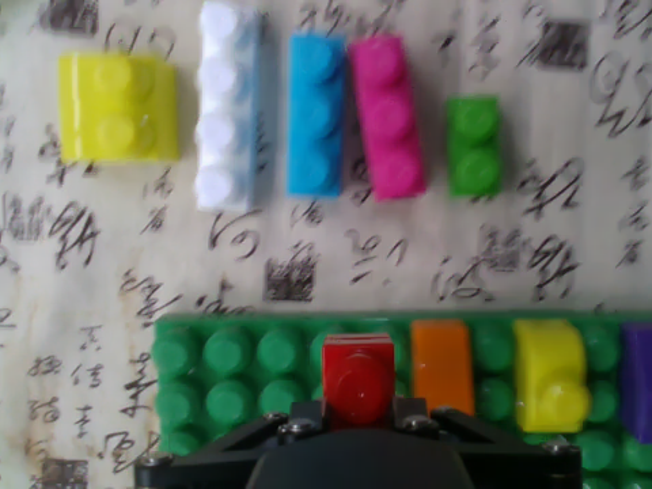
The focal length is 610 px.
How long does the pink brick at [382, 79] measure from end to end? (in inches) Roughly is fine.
It's 3 inches long.
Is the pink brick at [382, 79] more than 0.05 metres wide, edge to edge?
No
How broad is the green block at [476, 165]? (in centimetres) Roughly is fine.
Just about 3 centimetres.
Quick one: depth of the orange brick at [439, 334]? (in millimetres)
The depth is 356 millimetres.
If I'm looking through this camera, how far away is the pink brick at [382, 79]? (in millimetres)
Approximately 335 millimetres.
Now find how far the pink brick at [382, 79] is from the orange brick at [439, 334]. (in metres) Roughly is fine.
Roughly 0.15 metres.
